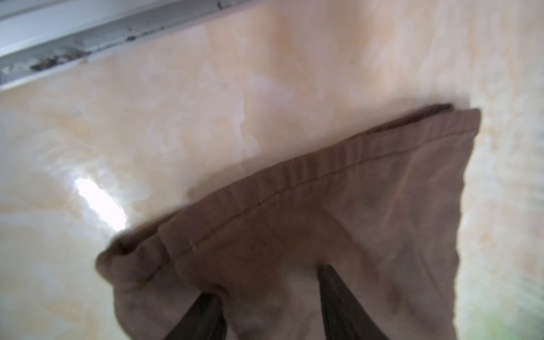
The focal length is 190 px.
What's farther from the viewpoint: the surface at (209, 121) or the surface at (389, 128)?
the surface at (389, 128)
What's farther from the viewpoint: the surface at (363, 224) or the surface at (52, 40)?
the surface at (363, 224)
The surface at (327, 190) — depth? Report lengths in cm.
10.5 cm
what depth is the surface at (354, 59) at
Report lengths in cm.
10.5 cm
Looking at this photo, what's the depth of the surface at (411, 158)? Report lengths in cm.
12.0 cm
